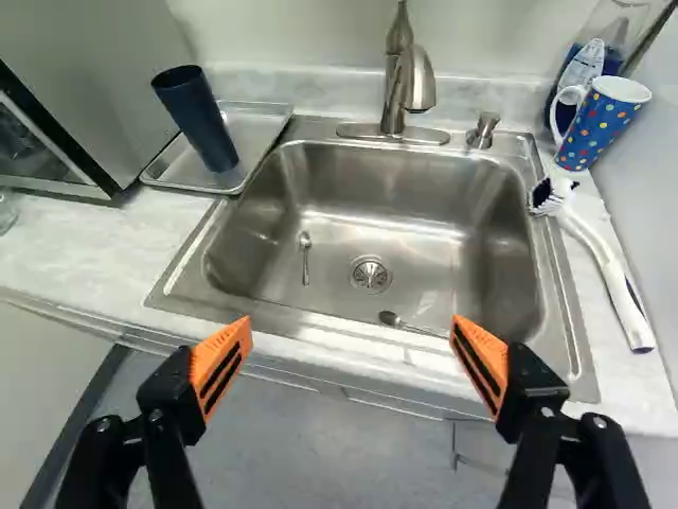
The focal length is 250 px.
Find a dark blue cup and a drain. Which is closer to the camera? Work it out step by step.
Dark blue cup: pixel (182, 89), depth ≈ 40.1 cm
Drain: pixel (368, 276), depth ≈ 64.7 cm
Compare the depths: 40.1 < 64.7
Closer to the camera: dark blue cup
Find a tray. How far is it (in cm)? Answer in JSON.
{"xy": [255, 124], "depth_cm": 63.7}
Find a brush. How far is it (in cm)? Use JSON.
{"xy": [552, 196], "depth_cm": 40.0}
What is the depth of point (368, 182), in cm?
64.5
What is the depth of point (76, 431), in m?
1.023
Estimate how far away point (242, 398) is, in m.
1.079
